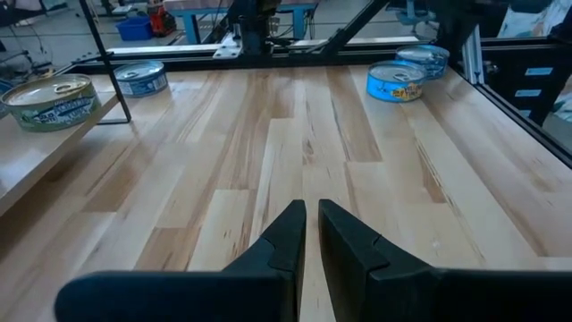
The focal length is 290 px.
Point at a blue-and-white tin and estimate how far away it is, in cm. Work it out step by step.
Location: (427, 55)
Edges: (397, 53), (445, 66)
Apparent size = sqrt((445 - 397)**2 + (66 - 53)**2) = 50 px
Real size ~ 8.1 cm
Depth = focal length * real size / apparent size = 290 * 8.1 / 50 = 47.0 cm
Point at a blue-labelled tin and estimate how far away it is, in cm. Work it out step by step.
Location: (396, 76)
Edges: (367, 81), (424, 81)
Apparent size = 424 - 367 = 57 px
Real size ~ 8.0 cm
Depth = focal length * real size / apparent size = 290 * 8.0 / 57 = 40.7 cm
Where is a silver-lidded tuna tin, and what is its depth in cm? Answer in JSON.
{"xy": [50, 103], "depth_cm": 30.4}
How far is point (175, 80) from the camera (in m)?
0.54
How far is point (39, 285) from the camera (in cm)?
21.6
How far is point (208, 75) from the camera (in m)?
0.55
